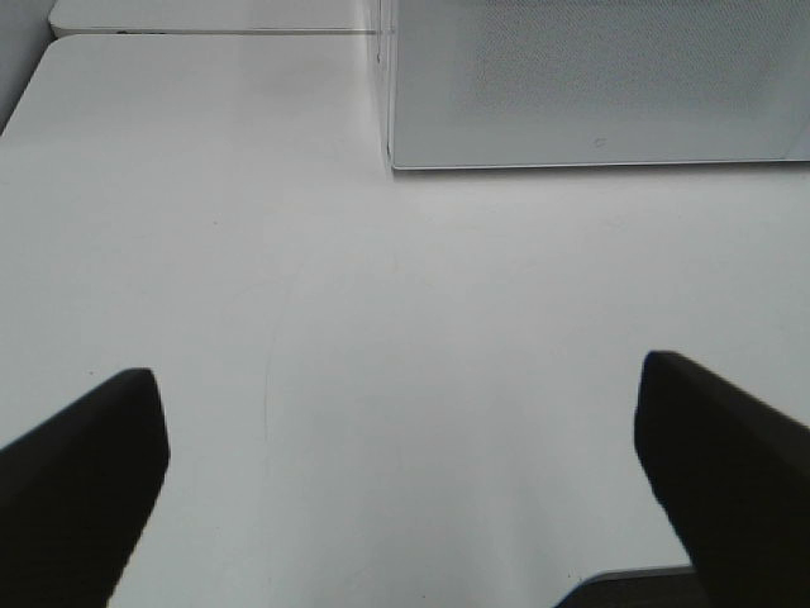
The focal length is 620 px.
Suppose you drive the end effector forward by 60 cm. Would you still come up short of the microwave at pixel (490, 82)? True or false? false
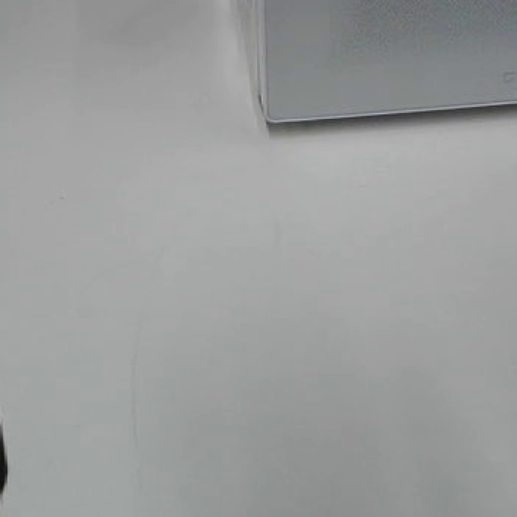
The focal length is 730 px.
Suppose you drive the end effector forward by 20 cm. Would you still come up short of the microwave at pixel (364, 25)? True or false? true
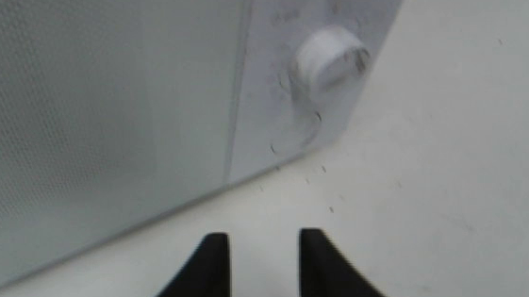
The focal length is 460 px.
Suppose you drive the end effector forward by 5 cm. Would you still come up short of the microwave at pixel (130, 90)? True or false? true
